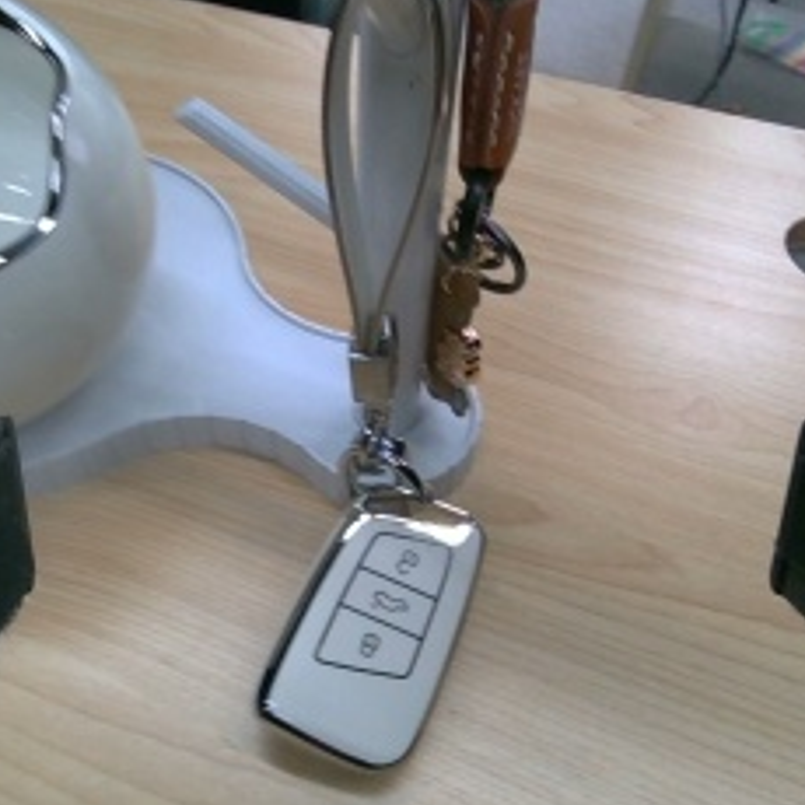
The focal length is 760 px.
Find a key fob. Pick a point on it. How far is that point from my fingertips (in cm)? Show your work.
Where the fingertips would meet: at (398, 442), depth ≈ 11.2 cm
Key fob: at (362, 652), depth ≈ 17.8 cm
Ahead = object depth − fingertip depth = 17.8 − 11.2 = 6.6 cm
Right of the fingertips ≈ -0.3 cm
Down from the fingertips ≈ 5.3 cm
Distance = √(ahead² + right² + down²) = √(6.6² + (-0.3)² + 5.3²) = 8.5 cm
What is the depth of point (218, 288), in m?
0.269
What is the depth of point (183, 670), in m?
0.199
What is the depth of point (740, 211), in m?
0.312
